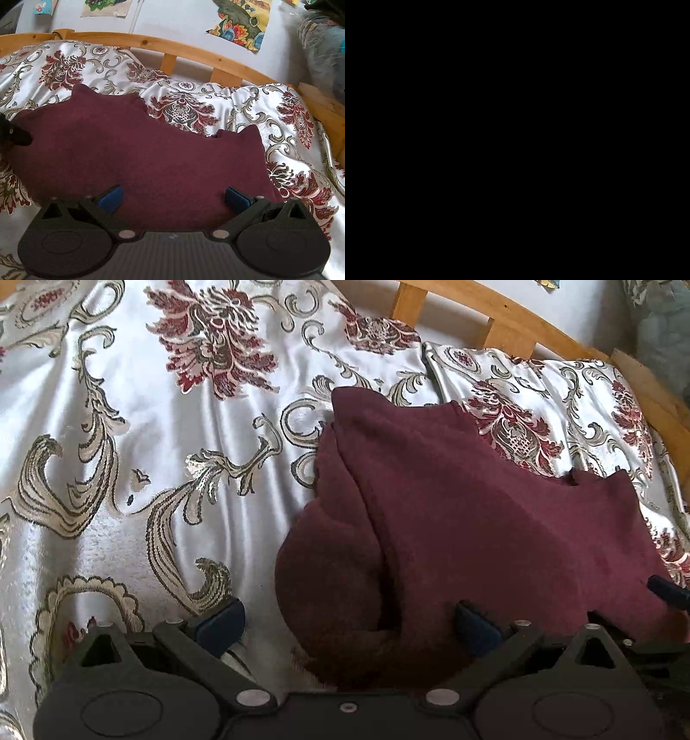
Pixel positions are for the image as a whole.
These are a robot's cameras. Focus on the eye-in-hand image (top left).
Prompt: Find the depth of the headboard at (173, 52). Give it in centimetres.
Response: Approximately 49.1 cm

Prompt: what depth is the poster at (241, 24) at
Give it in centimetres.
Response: Approximately 45.2 cm

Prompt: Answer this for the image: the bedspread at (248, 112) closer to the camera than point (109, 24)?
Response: Yes

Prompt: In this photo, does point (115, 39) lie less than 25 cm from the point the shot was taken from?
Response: No

